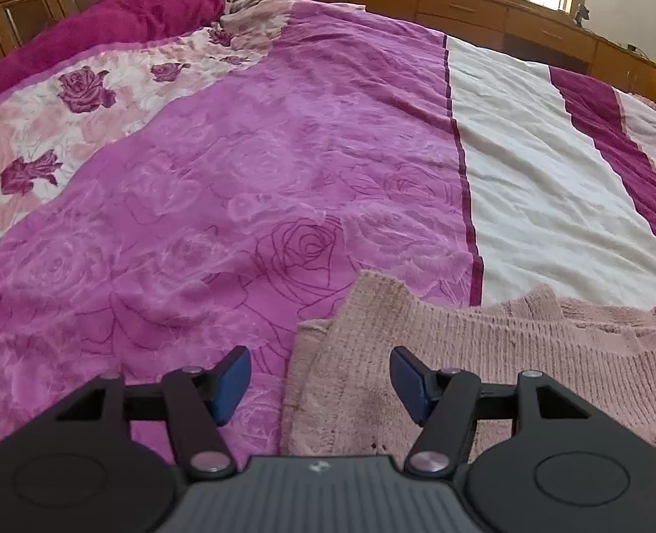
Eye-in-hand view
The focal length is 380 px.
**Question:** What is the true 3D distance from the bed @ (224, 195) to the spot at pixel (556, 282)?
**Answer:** 28.9 cm

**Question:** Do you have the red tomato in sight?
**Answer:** Nope

